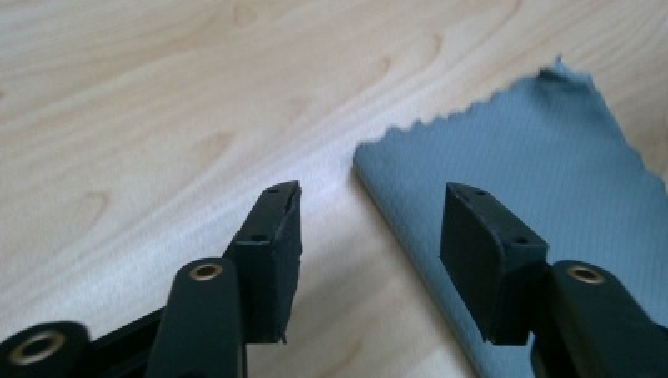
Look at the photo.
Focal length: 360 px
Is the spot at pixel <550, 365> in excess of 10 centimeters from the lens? no
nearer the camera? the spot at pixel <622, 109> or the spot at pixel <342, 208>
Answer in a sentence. Between the spot at pixel <622, 109> and the spot at pixel <342, 208>, the one more in the foreground is the spot at pixel <342, 208>.
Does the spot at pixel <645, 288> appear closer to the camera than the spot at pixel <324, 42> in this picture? yes
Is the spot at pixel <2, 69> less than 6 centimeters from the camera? no
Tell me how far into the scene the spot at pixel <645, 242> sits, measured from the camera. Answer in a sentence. From where the picture was taken, the spot at pixel <645, 242> is about 14.4 centimeters away.
